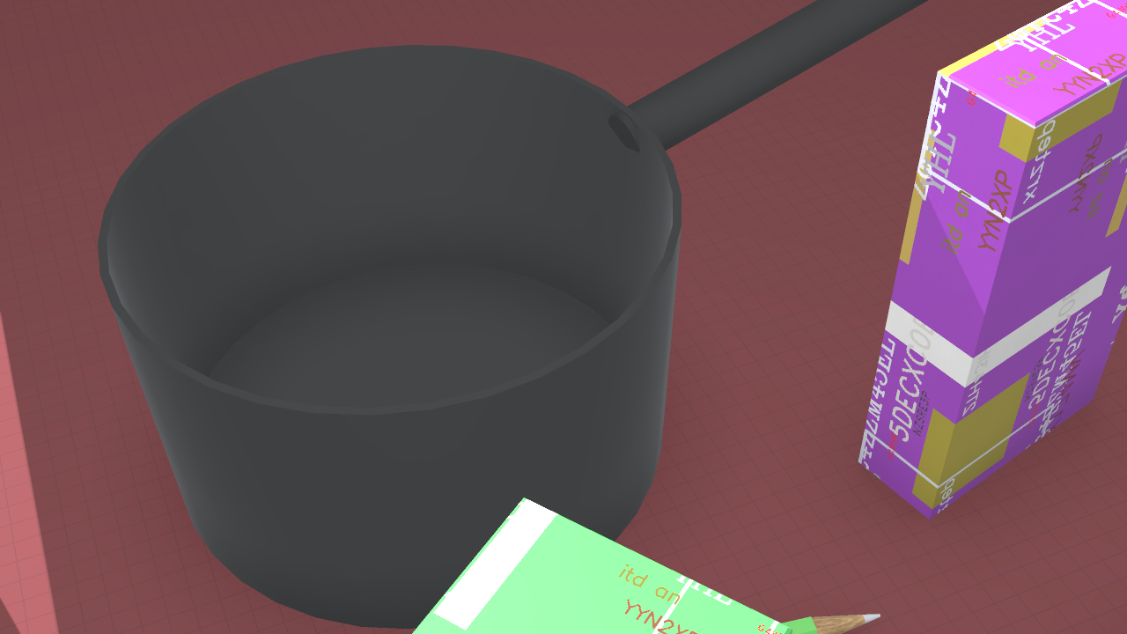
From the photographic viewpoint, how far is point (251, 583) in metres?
0.495

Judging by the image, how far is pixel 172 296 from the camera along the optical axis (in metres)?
0.530

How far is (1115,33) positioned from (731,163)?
0.268 meters

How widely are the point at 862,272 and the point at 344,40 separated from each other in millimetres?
325

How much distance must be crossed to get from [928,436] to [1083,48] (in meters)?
0.148

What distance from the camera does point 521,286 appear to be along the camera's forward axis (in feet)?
1.992

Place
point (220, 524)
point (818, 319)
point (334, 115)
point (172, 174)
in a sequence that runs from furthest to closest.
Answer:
1. point (818, 319)
2. point (334, 115)
3. point (172, 174)
4. point (220, 524)

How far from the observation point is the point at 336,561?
458mm

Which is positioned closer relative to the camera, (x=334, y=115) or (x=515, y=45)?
(x=334, y=115)

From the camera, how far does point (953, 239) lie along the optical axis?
43.7 centimetres

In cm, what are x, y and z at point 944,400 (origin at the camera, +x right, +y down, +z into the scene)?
(13.2, 2.9, 47.6)

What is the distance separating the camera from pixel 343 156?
572mm

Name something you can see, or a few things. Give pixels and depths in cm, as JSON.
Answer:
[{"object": "pot", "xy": [413, 295], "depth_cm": 60.4}]

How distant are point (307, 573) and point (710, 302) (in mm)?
225

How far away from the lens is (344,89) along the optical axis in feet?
1.811

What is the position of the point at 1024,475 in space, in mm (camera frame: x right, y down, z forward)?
(178, 61, 530)

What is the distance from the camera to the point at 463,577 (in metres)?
0.295

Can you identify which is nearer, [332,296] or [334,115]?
[334,115]
